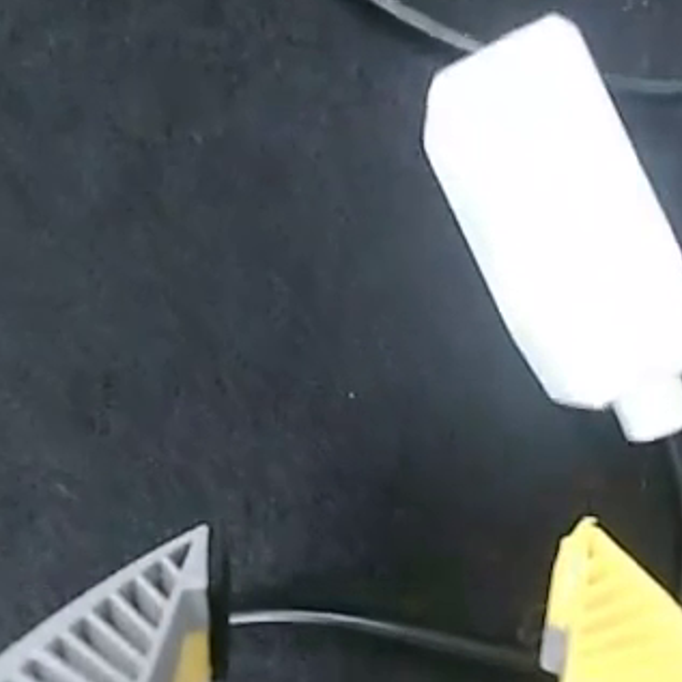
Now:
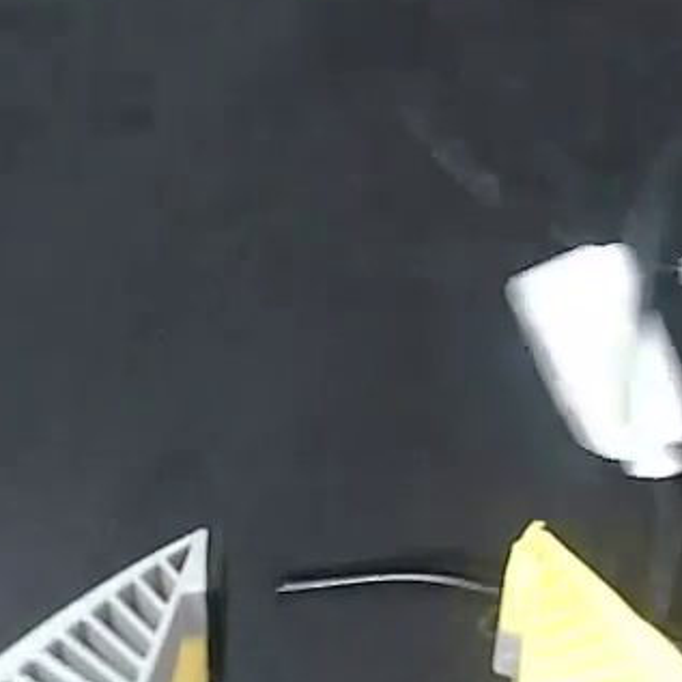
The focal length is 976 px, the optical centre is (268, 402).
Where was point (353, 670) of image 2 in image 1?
out of view
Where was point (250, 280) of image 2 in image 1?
out of view
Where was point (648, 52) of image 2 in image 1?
out of view
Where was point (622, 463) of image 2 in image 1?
[612, 426]
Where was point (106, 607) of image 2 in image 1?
on the gripper
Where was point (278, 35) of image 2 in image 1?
out of view
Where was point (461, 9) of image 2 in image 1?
out of view
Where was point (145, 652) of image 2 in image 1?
on the gripper
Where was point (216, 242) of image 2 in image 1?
out of view
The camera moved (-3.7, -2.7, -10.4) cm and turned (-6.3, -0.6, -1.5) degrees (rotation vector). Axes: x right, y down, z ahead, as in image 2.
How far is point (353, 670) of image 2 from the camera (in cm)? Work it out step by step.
Same point in image 1: out of view, so can't triangulate
Estimated depth ≈ 26.4 cm
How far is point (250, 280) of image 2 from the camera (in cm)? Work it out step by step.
Same point in image 1: out of view, so can't triangulate
Estimated depth ≈ 26.3 cm
